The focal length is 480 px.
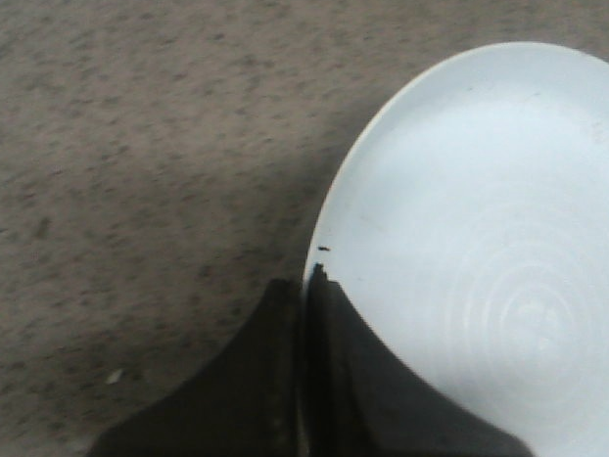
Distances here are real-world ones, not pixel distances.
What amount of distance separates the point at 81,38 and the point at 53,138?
45 mm

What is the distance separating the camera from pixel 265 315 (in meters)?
0.10

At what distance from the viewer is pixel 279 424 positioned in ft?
0.20

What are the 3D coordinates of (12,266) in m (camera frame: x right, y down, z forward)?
(-0.100, 0.013, 0.167)

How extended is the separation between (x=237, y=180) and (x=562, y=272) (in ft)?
0.41

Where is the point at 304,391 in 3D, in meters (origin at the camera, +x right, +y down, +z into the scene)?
(0.000, 0.035, 0.106)

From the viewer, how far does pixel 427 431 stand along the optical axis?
63mm

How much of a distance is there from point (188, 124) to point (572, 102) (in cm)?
14.8

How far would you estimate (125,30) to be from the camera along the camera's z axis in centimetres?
19.7

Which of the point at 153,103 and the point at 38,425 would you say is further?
the point at 153,103

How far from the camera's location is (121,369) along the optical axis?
0.17 m

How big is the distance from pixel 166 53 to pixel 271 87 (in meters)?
0.04

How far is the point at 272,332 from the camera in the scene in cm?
9.3

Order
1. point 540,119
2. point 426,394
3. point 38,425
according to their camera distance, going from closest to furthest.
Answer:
point 426,394 → point 38,425 → point 540,119

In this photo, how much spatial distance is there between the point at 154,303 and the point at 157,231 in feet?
0.09

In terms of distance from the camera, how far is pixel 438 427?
0.209 feet

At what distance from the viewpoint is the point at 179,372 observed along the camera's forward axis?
0.548 ft

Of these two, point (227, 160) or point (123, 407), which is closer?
point (123, 407)

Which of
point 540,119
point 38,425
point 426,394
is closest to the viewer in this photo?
point 426,394

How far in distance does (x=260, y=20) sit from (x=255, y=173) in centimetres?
7.2

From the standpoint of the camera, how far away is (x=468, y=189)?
6.86 inches

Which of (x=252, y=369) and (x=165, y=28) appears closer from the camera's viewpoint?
(x=252, y=369)

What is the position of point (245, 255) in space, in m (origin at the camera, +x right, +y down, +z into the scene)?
(-0.022, 0.010, 0.181)
